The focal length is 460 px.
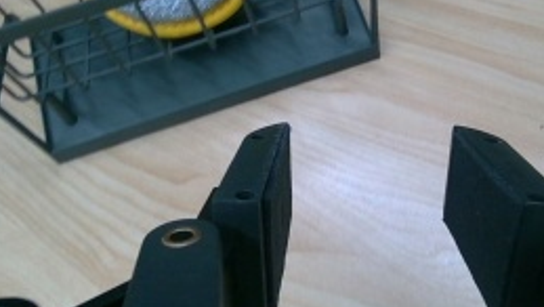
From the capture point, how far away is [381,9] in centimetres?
33.4

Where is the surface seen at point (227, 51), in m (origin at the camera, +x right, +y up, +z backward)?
(-0.030, 0.072, -0.327)

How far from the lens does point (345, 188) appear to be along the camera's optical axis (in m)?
0.261

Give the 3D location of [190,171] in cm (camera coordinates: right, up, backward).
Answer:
(-5.0, -1.1, -29.6)

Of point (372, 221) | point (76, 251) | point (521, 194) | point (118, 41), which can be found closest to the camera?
point (521, 194)

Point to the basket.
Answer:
(204,53)

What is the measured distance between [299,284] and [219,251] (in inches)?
7.03

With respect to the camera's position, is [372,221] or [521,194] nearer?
[521,194]

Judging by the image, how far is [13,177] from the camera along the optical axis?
0.333m

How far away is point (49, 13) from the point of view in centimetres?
24.1

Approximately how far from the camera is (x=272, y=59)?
0.314 metres

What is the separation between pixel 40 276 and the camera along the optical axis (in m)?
0.283

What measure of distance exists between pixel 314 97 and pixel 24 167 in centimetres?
20.4

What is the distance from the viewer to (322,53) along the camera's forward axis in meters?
0.307

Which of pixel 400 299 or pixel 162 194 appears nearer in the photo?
pixel 400 299

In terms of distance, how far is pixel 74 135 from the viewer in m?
0.319

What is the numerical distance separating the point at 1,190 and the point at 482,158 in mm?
329

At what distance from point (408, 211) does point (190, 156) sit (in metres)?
0.142
